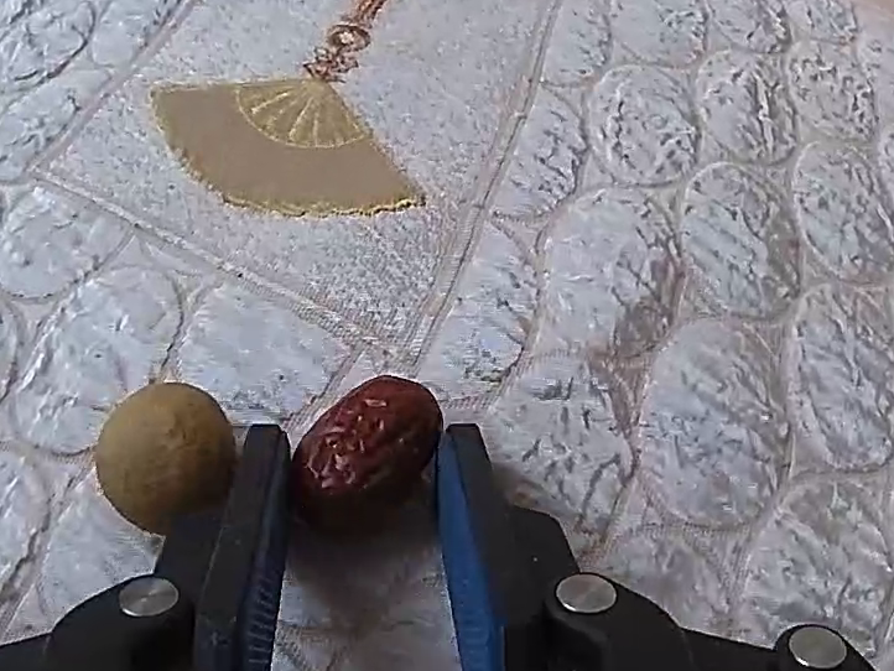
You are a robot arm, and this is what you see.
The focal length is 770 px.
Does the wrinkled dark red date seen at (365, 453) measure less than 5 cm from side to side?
yes
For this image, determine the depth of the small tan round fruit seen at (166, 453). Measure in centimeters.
~11.3 cm
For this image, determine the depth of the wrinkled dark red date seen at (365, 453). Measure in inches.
~4.5 in
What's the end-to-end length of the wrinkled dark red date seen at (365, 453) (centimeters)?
~2.8 cm
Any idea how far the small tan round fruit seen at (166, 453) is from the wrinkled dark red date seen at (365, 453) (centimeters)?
~3.1 cm
